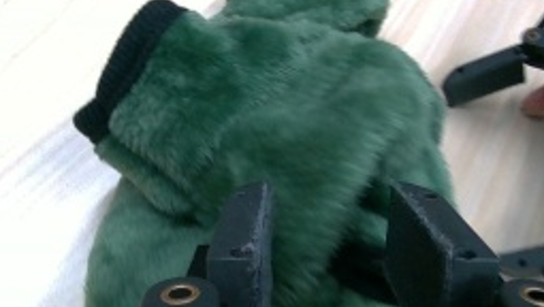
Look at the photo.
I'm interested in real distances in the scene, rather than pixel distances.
Operator: Pixel <50, 26> to pixel <77, 39>, how far? Answer in a sentence.
Robot: As the crow flies, pixel <50, 26> to pixel <77, 39> is 1.4 centimetres.
Operator: Depth of pixel <77, 39> from the viewer? Answer in a sentence.
Robot: The z-distance from the camera to pixel <77, 39> is 21.7 centimetres.
Operator: From the camera's point of view, is pixel <227, 35> or pixel <246, 212> farther away? Answer in a sentence.
Robot: As for pixel <246, 212> and pixel <227, 35>, the farther away is pixel <227, 35>.
